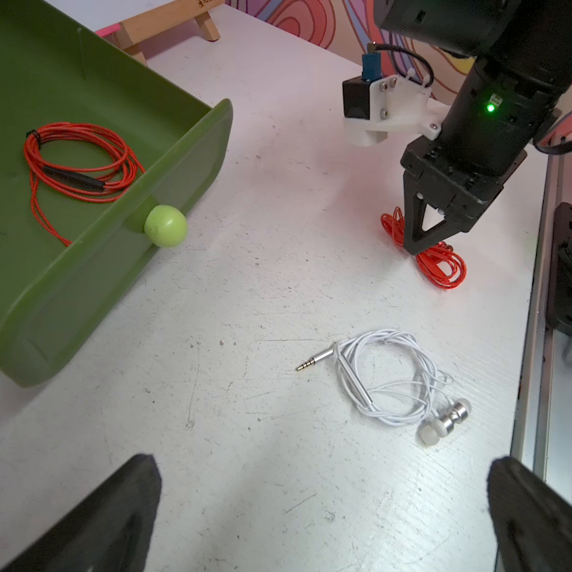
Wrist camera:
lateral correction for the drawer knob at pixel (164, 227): left
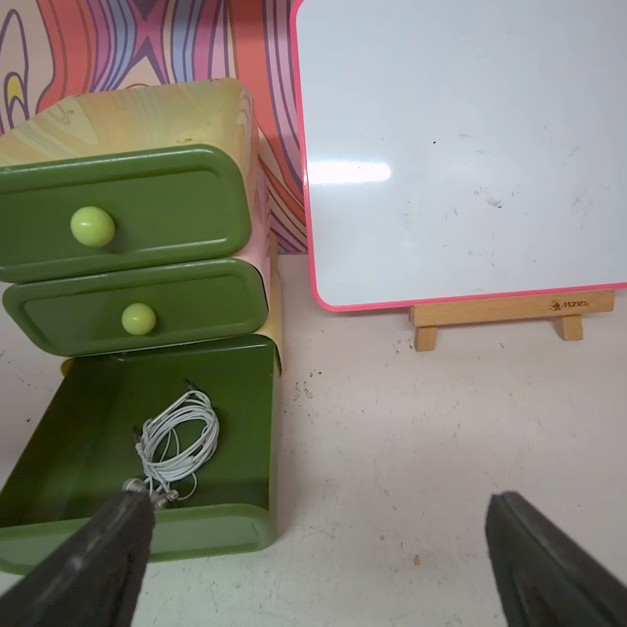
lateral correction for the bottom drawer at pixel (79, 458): left
